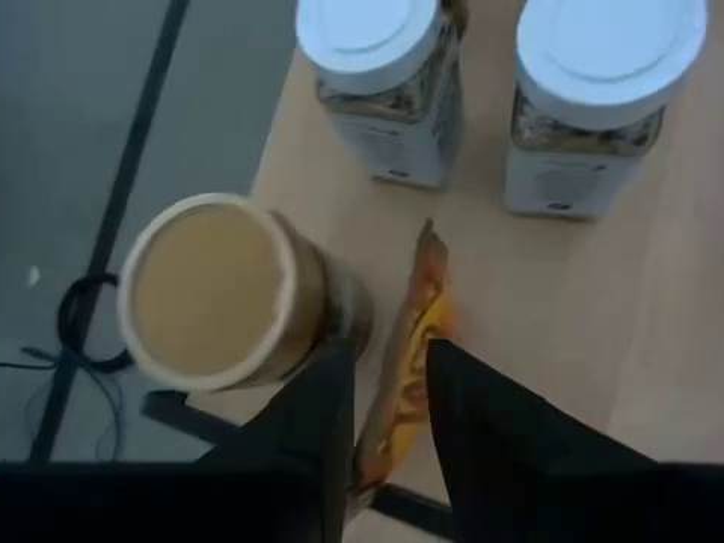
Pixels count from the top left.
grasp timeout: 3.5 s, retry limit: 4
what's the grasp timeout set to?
3.5 s
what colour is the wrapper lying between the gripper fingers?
orange and yellow
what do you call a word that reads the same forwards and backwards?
It's called a palindrome.
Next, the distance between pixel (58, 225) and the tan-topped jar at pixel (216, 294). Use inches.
About 58.1 in
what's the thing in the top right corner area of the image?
a jar with a white lid
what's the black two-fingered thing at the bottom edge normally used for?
It's a gripper, used for grasping and picking up objects.
